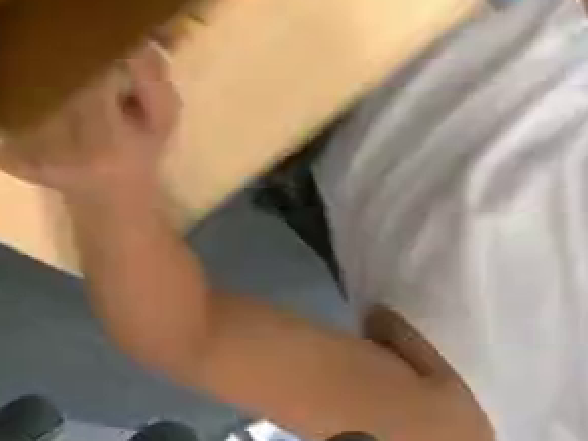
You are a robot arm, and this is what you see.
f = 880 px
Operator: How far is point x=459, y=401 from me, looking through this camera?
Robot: 0.820 m.
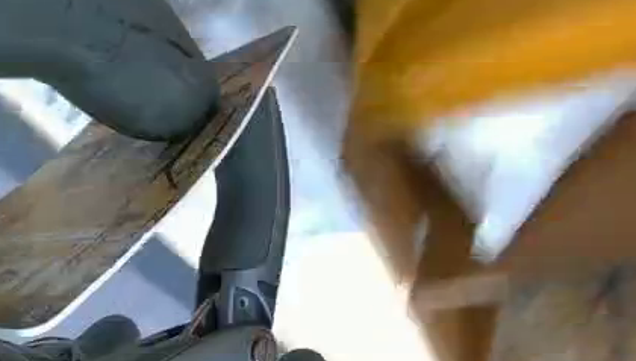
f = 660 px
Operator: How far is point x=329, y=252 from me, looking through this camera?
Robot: 0.267 m.
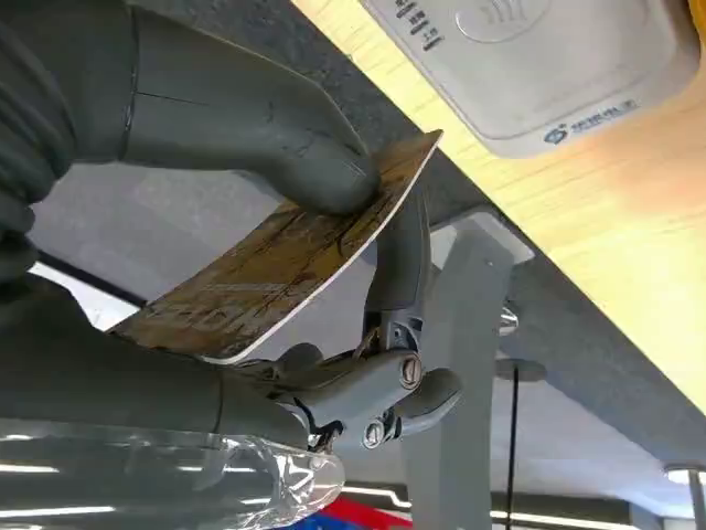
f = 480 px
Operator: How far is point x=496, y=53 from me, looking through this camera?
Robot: 0.178 m.
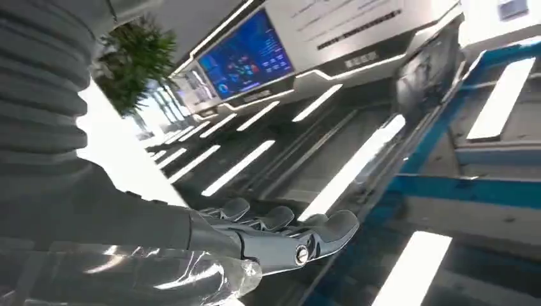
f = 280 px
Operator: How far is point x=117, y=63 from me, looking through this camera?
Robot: 2.574 m.
